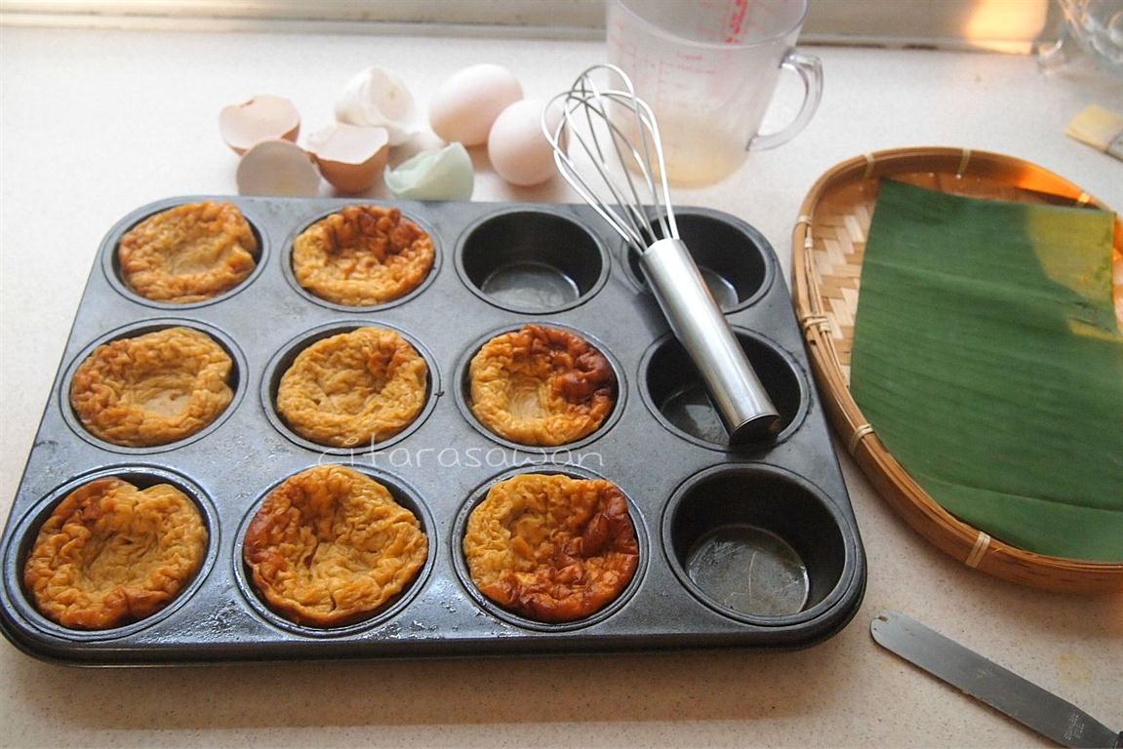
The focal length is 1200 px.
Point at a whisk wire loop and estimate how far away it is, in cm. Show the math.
Location: (627, 149)
Opposite edges: (579, 75), (655, 239)
Size in the image = √((655 - 579)² + (239 - 75)²) = 181 px
Physical size ≈ 8.5 cm
Distance from the camera = focal length · physical size / size in the image = 1200 · 8.5 / 181 = 56.4 cm
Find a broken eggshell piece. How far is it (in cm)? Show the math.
Location: (433, 176)
Opposite edges: (386, 183), (471, 170)
Size in the image = √((471 - 386)² + (183 - 170)²) = 86 px
Physical size ≈ 4.0 cm
Distance from the camera = focal length · physical size / size in the image = 1200 · 4.0 / 86 = 55.8 cm
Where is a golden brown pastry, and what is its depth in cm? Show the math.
Location: (113, 554)
Opposite edges: (30, 592), (201, 516)
Size in the image = √((201 - 30)² + (592 - 516)²) = 187 px
Physical size ≈ 6.7 cm
Distance from the camera = focal length · physical size / size in the image = 1200 · 6.7 / 187 = 43.0 cm
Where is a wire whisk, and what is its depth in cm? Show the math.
Location: (654, 232)
Opposite edges: (577, 81), (758, 438)
Size in the image = √((758 - 577)² + (438 - 81)²) = 400 px
Physical size ≈ 17.7 cm
Distance from the camera = focal length · physical size / size in the image = 1200 · 17.7 / 400 = 53.1 cm
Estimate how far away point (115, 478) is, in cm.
44.5
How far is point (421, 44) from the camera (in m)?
0.660
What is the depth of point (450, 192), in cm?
55.0
